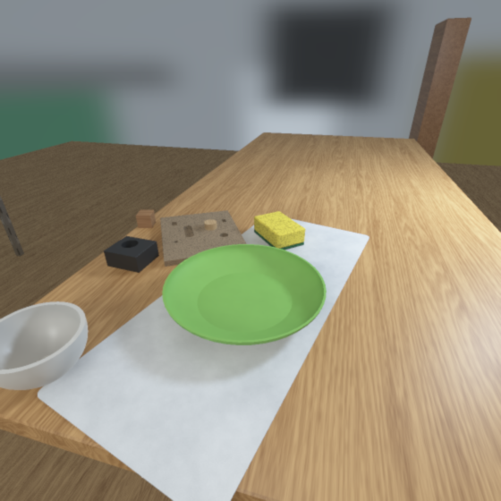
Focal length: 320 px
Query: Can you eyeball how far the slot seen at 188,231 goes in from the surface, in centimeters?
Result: 0.8 centimetres.
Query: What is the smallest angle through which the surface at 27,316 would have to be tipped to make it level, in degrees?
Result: 85°.
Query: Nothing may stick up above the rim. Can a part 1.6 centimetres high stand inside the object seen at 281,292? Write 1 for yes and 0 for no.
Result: 1
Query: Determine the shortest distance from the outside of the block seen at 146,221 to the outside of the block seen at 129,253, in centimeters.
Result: 9.2 centimetres.
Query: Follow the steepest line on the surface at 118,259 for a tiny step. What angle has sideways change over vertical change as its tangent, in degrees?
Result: 0°.
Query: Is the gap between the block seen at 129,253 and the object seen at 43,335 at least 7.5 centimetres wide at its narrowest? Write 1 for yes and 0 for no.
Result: 1
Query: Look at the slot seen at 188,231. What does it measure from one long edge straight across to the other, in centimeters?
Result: 1.6 centimetres.
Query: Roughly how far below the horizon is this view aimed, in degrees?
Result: 30°.
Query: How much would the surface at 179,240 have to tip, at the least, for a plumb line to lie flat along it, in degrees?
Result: 89°.
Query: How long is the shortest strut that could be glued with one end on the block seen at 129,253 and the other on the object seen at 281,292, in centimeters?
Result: 7.8 centimetres.
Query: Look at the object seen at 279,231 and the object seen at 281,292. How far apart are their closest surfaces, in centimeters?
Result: 3.7 centimetres.
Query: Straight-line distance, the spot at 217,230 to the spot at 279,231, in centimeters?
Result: 13.1 centimetres.
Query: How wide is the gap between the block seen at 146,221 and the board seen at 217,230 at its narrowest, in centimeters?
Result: 1.1 centimetres.
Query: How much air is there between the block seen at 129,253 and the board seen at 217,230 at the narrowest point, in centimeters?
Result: 0.8 centimetres.
